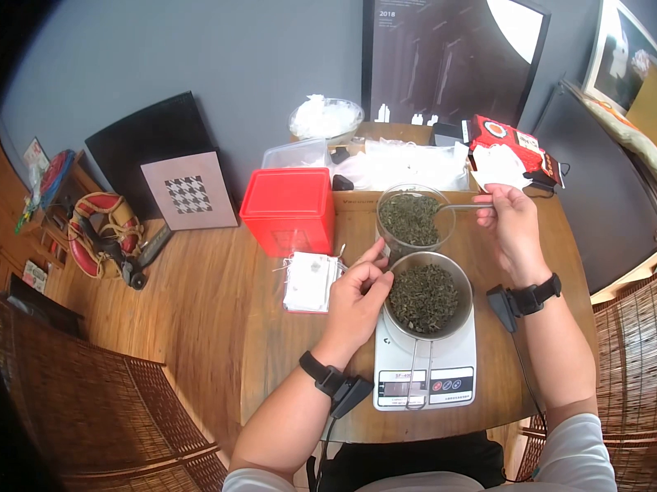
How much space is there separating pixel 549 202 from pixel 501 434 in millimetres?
1001

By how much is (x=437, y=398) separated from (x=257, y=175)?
16.90 inches

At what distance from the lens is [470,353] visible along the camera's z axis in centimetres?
30.8

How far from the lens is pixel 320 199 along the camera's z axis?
1.129 feet

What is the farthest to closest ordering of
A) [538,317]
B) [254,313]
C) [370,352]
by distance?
[254,313], [370,352], [538,317]

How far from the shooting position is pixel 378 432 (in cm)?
28.6

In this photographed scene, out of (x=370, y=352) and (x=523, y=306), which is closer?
(x=523, y=306)

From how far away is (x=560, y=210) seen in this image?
0.416 meters

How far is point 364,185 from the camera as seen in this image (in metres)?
0.436

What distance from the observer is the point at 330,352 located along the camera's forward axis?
292mm

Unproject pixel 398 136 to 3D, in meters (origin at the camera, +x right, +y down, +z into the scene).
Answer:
(0.166, -0.271, 0.563)

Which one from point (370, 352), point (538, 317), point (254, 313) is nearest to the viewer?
point (538, 317)

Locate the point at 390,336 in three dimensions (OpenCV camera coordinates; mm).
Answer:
(85, 128, 334)

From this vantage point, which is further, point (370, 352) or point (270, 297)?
point (270, 297)

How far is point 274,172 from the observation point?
0.373m

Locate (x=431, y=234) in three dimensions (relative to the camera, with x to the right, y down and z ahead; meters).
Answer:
(0.178, -0.020, 0.414)

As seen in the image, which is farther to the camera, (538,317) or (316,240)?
(316,240)

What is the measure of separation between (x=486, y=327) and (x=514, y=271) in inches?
5.32

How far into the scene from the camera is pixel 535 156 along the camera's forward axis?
0.375 m

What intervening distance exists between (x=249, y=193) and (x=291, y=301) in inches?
6.82

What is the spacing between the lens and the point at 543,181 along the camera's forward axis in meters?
0.449

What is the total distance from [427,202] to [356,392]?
11.08 inches

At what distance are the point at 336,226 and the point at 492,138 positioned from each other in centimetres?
36.5
